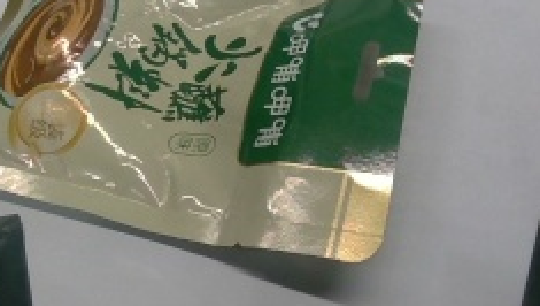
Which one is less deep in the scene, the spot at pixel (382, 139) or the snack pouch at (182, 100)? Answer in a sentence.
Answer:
The spot at pixel (382, 139) is closer.
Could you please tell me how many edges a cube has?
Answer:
Twelve edges
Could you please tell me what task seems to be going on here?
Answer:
Probably picking up a sauce packet
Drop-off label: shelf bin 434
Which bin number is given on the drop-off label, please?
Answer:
Bin 434
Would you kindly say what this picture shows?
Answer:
A shiny green, cream and gold packet with Chinese writing lies on a plain pale surface.
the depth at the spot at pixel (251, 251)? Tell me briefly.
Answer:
Maybe 15.7cm.
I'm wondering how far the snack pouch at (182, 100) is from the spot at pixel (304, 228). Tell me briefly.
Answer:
Close to 7.6cm.
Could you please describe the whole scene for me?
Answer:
A glossy food packet with Chinese characters and a picture of a bowl of brown sauce lies on a pale grey-white surface, with its printing appearing turned around. It has a green panel with white lettering, a hang hole and a gold strip near one end. Dark shapes show at the lower left and right edges of the view.
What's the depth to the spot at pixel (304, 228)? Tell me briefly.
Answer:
Approximately 13.4cm.
